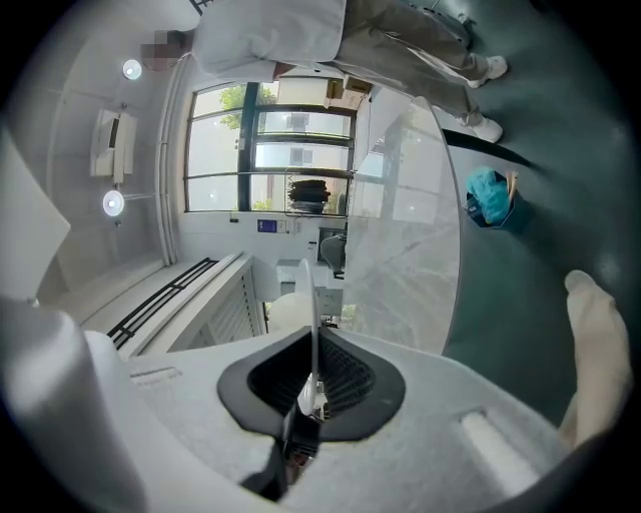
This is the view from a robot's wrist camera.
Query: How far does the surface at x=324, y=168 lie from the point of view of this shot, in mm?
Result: Somewhere near 3276 mm.
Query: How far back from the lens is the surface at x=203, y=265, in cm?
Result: Its depth is about 338.7 cm.
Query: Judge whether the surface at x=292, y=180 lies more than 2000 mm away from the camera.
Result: Yes
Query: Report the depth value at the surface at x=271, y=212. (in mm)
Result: Close to 3343 mm.
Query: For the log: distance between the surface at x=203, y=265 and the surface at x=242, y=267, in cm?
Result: Straight line: 130.7 cm.
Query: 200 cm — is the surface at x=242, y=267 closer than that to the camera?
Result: No
